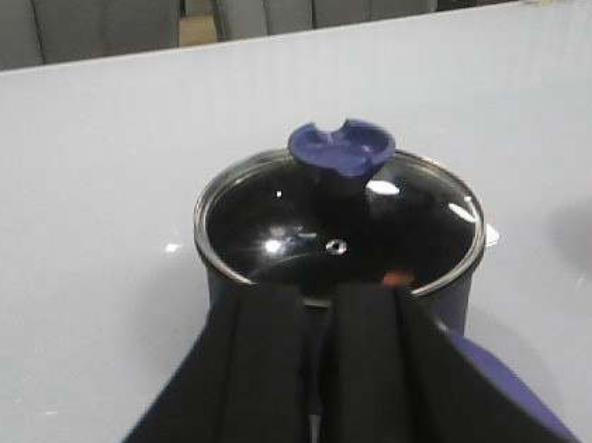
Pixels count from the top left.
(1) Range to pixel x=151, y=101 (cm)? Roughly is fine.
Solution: Maybe 76 cm.
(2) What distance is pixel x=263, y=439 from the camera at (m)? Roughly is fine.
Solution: It's about 0.08 m away.
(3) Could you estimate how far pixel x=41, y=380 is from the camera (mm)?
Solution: The camera is 426 mm from pixel x=41, y=380.
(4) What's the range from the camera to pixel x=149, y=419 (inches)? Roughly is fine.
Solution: Looks like 3 in.
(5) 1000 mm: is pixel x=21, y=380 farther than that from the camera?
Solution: No
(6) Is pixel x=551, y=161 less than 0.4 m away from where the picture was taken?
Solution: No
